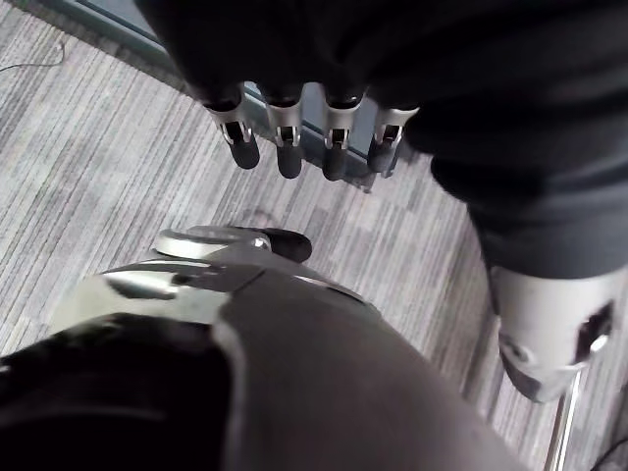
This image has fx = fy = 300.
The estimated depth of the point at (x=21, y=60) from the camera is 482 millimetres.
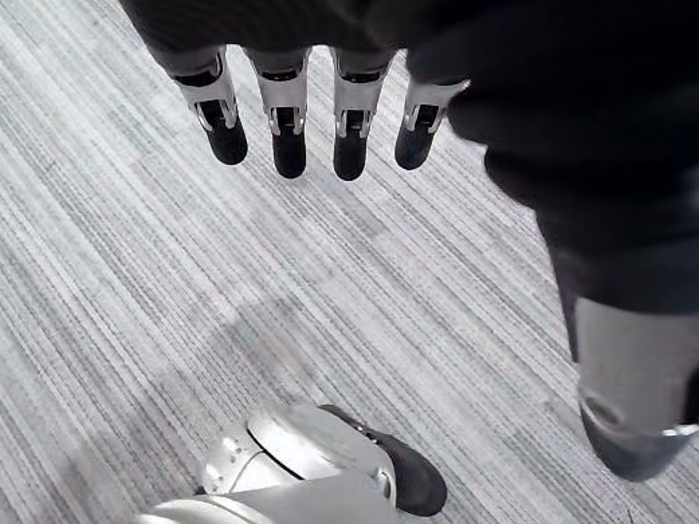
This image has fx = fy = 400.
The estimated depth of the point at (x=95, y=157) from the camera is 636 millimetres.
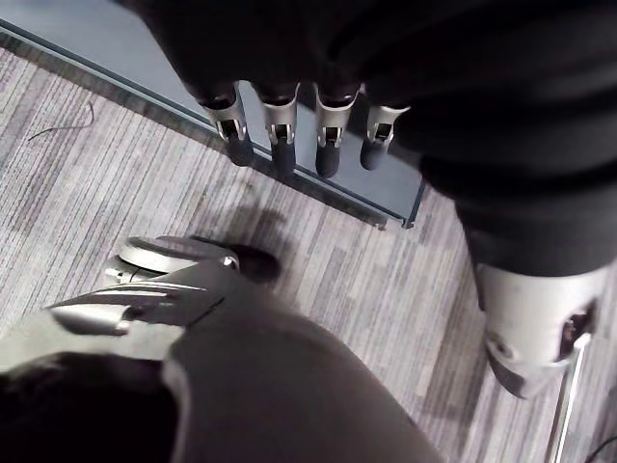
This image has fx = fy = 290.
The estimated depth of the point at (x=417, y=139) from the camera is 76 millimetres.
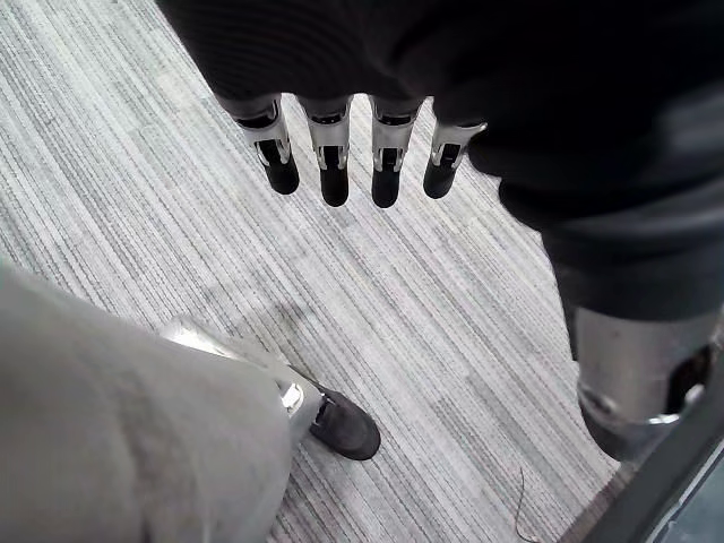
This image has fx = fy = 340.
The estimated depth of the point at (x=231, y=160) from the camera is 596 millimetres.
